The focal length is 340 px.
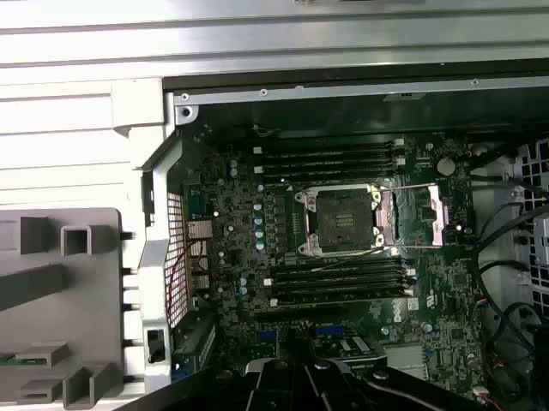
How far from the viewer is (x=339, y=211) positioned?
0.361 meters

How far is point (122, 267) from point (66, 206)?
0.305 ft

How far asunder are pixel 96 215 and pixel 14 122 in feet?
0.468

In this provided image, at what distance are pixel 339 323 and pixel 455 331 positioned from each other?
0.127 m

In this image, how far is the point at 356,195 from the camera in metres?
0.362

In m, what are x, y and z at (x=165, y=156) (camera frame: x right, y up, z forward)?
(-0.072, 0.036, 0.227)

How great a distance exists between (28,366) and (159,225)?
0.851 feet

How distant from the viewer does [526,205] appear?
373 millimetres

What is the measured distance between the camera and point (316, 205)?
0.360 metres

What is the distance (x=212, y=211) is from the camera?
361 mm

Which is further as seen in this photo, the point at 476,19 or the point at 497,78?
the point at 476,19

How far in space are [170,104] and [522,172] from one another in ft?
1.249

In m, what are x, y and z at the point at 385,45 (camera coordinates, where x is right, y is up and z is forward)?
(0.127, 0.187, 0.383)

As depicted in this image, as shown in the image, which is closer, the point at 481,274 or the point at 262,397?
the point at 262,397

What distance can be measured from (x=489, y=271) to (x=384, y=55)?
0.892 ft

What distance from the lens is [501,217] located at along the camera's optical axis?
0.381 meters

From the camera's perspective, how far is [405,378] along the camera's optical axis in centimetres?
10.8

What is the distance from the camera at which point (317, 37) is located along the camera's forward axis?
38.4 centimetres

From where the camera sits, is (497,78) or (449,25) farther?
(449,25)

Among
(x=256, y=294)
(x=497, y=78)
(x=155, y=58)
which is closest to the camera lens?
(x=497, y=78)

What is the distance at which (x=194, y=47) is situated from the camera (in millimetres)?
383

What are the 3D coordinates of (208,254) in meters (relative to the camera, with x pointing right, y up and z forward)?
(-0.066, -0.045, 0.345)

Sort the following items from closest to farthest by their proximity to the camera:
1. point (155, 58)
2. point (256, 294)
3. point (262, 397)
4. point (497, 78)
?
point (262, 397), point (497, 78), point (256, 294), point (155, 58)
